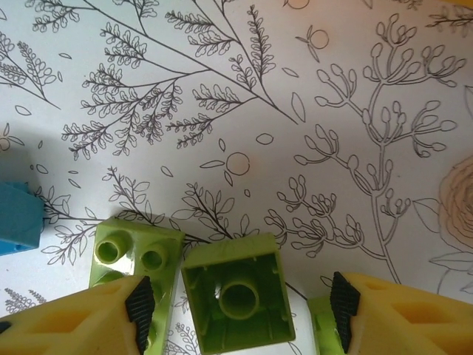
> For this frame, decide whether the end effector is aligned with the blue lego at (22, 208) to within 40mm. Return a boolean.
false
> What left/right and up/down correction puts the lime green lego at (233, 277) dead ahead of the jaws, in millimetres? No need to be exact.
3mm left, 1mm up
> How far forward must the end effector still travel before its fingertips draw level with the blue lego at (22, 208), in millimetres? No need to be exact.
21mm
